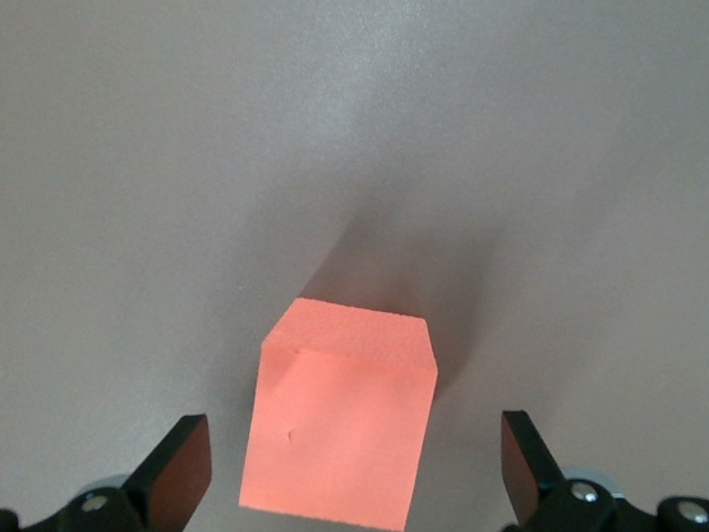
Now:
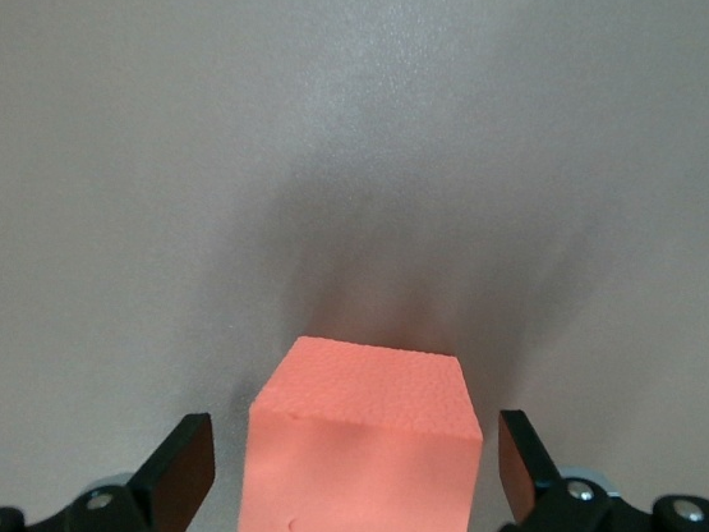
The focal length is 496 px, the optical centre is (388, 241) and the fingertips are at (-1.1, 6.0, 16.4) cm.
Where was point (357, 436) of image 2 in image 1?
[343, 368]
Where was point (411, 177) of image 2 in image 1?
[393, 170]
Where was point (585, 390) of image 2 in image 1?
[530, 350]
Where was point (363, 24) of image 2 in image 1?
[358, 44]
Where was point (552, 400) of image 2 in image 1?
[501, 357]
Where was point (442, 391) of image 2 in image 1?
[410, 341]
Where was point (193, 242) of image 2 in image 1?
[211, 217]
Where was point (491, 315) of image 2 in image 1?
[454, 285]
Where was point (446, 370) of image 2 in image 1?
[415, 327]
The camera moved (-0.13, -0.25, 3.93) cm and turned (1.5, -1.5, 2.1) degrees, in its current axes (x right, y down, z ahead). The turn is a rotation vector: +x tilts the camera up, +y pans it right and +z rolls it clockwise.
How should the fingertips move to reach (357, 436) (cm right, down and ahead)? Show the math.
Match in image 1: (343, 368)
Lens distortion: small
With the camera's turn undone = (343, 368) rotated by (-1.5, 1.5, -2.1) degrees = (361, 383)
Parallax in y = 383 − 436 = -53 px
Pixels from centre = 383 − 241 = 142 px
Depth = (focal length × move down − pixels from centre × move ahead) / parallax = (496 × (-0.25) − 142 × 3.93) / (-53) = (-124 − 558.06) / (-53) = -682.06 / (-53) = 12.9 cm
Right of the camera = (x − centre x) × depth / focal length = (357 − 388) × 12.9 / 496 = -0.8 cm
Down from the camera = (y − centre y) × depth / focal length = (436 − 241) × 12.9 / 496 = 5.1 cm
From the fingertips = (right, down, depth) − fingertips = (-0.8, 5.1, 12.9) − (-1.1, 6.0, 16.4) = (0.3, -0.9, -3.5) cm
Would the fingertips close on that exact spot? maybe
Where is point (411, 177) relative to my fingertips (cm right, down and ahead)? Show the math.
Match in image 1: (393, 170)
Lens distortion: small
With the camera's turn undone = (393, 170) rotated by (-1.5, 1.5, -2.1) degrees = (404, 183)
Parallax in x = 404 − 411 = -7 px, too small to triangulate
Estimated depth ≈ 17.3 cm
Right of the camera = (x − centre x) × depth / focal length = (411 − 388) × 17.3 / 496 = 0.8 cm
Down from the camera = (y − centre y) × depth / focal length = (177 − 241) × 17.3 / 496 = -2.2 cm
From the fingertips = (right, down, depth) − fingertips = (0.8, -2.2, 17.3) − (-1.1, 6.0, 16.4) = (1.9, -8.2, 0.9) cm
Would the fingertips close on that exact spot? no
